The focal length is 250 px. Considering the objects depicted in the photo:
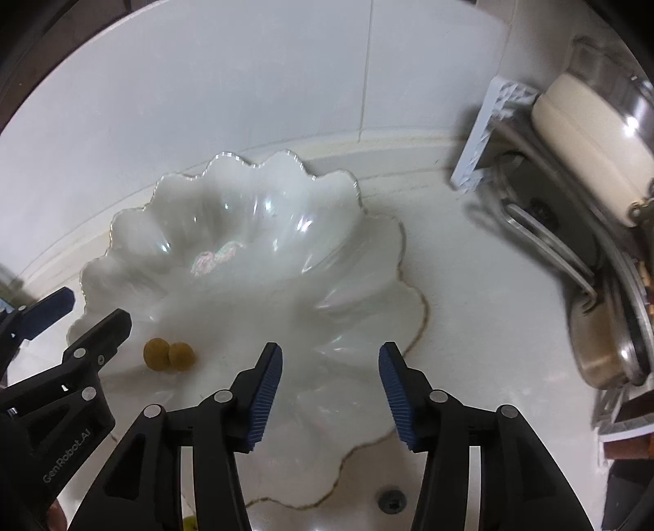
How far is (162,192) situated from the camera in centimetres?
19.9

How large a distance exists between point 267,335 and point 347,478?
0.135 metres

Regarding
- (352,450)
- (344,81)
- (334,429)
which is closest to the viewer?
(352,450)

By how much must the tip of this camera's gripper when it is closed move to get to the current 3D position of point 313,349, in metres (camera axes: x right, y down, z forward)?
(-0.015, 0.016, 0.061)

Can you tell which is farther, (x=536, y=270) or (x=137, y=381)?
(x=536, y=270)

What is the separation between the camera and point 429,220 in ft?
0.876

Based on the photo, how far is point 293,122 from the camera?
0.709 ft

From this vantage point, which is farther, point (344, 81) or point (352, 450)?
point (344, 81)

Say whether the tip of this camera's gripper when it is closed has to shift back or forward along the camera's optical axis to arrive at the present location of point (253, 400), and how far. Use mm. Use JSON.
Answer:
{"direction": "back", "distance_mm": 53}

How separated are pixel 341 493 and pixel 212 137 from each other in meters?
0.334

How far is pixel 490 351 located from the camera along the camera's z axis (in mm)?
198

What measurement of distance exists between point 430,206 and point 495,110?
0.143 meters

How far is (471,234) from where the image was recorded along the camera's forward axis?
26.1 centimetres

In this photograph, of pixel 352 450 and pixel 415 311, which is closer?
pixel 352 450

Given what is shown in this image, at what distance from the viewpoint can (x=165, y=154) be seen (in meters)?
0.189

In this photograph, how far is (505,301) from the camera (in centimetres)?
22.2

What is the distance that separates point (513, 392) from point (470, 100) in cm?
34.3

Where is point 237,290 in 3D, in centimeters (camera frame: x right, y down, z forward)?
(-8.4, 0.8, 21.7)

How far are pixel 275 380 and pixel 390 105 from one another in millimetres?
279

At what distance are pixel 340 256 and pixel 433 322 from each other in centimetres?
10.3

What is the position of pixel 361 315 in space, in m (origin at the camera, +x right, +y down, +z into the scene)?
(0.022, 0.024, 0.178)

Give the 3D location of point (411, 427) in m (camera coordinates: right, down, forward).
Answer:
(0.025, 0.046, 0.067)

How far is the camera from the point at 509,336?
0.670 ft

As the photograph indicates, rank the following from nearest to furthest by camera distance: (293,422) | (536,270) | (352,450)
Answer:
1. (352,450)
2. (293,422)
3. (536,270)

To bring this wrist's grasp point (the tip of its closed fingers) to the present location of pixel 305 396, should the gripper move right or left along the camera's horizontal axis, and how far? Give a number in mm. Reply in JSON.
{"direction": "left", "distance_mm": 19}

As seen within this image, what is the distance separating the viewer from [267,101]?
186mm

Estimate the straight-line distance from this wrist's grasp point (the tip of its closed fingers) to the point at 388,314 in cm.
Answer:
4.9
